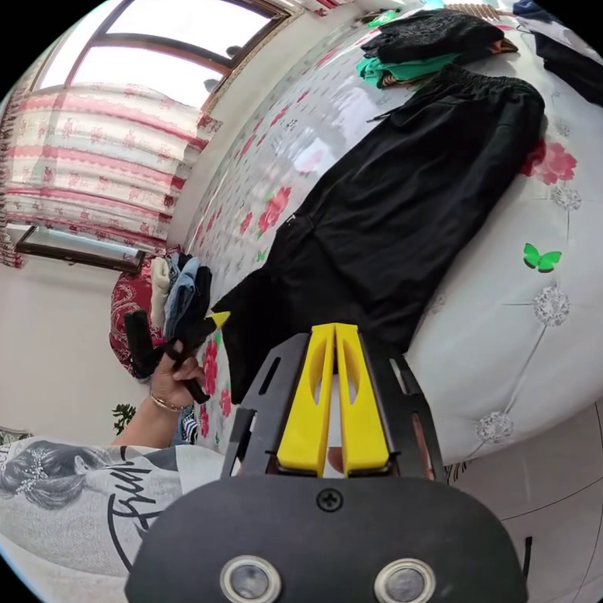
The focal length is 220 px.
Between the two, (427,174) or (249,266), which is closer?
(427,174)

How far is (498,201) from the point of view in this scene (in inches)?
6.22

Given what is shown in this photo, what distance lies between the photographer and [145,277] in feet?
5.880

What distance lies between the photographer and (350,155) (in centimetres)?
32.7

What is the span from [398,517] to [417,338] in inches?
7.68

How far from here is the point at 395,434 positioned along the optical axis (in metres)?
0.057

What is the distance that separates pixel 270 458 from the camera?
0.056 m

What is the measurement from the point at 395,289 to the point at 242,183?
96.8cm

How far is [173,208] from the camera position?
5.656ft

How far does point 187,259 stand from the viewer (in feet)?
3.927

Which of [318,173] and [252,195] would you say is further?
[252,195]

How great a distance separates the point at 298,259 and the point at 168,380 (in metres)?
0.298

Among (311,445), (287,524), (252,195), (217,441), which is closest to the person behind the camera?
(287,524)

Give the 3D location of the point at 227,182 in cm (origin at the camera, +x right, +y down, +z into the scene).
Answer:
(-48.9, -78.2, 130.1)

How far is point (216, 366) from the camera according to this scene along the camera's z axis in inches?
25.04

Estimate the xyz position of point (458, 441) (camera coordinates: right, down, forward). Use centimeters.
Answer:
(14.3, 12.4, 13.8)

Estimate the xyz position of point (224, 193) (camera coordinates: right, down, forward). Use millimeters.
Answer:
(-467, -656, 1226)

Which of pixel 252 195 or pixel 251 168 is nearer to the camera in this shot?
pixel 252 195

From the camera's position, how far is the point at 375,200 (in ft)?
0.910

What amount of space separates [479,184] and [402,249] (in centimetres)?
11.6

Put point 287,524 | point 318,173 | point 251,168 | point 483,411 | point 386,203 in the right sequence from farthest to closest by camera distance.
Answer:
1. point 251,168
2. point 318,173
3. point 386,203
4. point 483,411
5. point 287,524

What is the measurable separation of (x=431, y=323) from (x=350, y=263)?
0.134m

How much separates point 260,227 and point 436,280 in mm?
513
